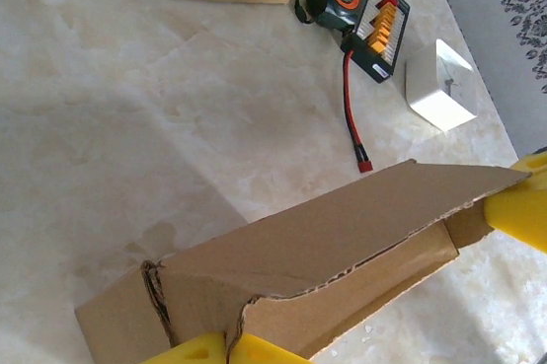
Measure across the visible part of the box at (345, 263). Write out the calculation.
Real size ≈ 21.7 cm
Edge pixels: (95, 361), (482, 210)
Size in the image = √((482 − 95)² + (361 − 210)²) = 415 px
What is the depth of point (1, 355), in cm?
21.7
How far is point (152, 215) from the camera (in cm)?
28.2
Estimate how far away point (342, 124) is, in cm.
40.8
